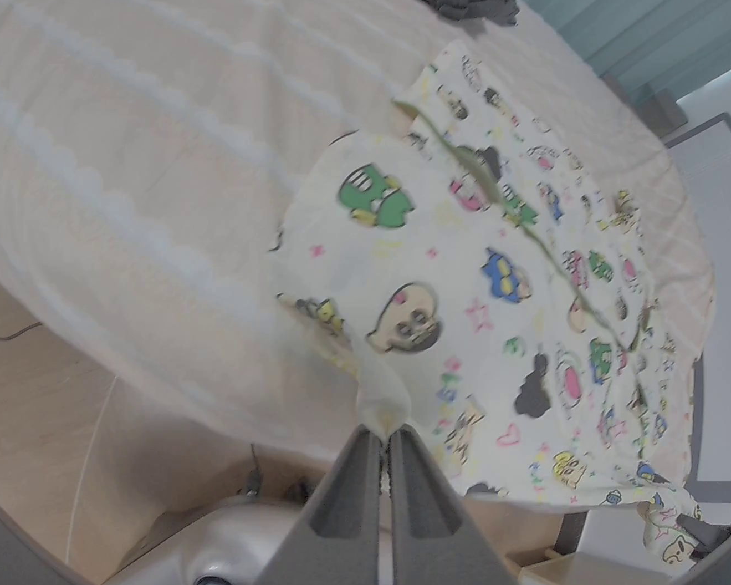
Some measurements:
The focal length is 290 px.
Q: How much larger is the depth of pixel <574, 207> than that of pixel <214, 364>, in cm?
A: 16.6 cm.
Q: Compute the depth of pixel <633, 208> in camera coordinates. (Unit: cm)
A: 34.5 cm.
Q: Who's closer to the camera, pixel <148, 342> or pixel <420, 108>?
A: Pixel <148, 342>.
Q: Let me know the depth of pixel <322, 402>. (Unit: cm)
A: 16.2 cm.
Q: Could you work out the distance between pixel <322, 402> and pixel <294, 337>, in cm?
A: 4.3 cm.
